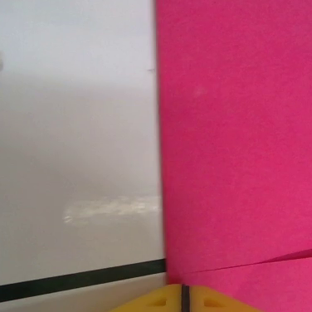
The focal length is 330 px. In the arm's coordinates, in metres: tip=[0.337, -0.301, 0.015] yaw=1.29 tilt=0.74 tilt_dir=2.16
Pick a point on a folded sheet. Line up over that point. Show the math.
Folded sheet: pixel (265, 131)
Spot straight below the gripper: (177, 298)
Gap right in the picture ≈ 0.034 m
Gap up in the picture ≈ 0.055 m
Picture right, in the arm's axes = (cos(yaw), sin(yaw)) = (cos(1.29), sin(1.29)) = (0.277, 0.961)
Picture up, in the arm's axes = (-sin(yaw), cos(yaw)) = (-0.961, 0.277)
Move = gap right × picture right + gap up × picture up = 0.034 × (0.277, 0.961) + 0.055 × (-0.961, 0.277) = (-0.043, 0.048) m
Target = tip + move = (0.337, -0.301) + (-0.043, 0.048) = (0.294, -0.253) m
Distance to move = √((-0.043)² + 0.048²) = 0.064 m
Already lined up (within 0.02 m)? 0.064 ≥ 0.02, so no
